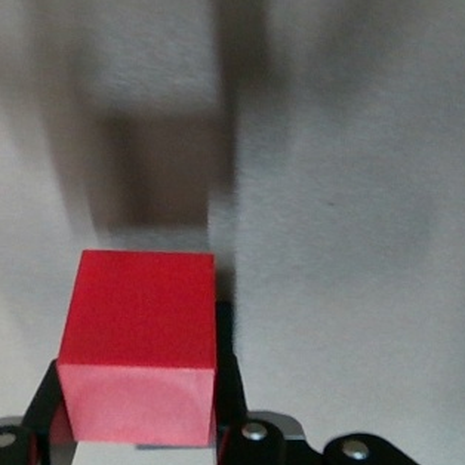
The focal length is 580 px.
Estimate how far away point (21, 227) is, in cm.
18.2
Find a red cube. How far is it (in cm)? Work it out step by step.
Location: (141, 344)
Edge pixels: (136, 252), (136, 445)
Apparent size = 445 - 252 = 193 px
Actual size: about 4.7 cm
Distance = focal length * actual size / apparent size = 580 * 4.7 / 193 = 14.1 cm
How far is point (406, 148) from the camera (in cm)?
16.2
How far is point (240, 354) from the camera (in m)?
0.219
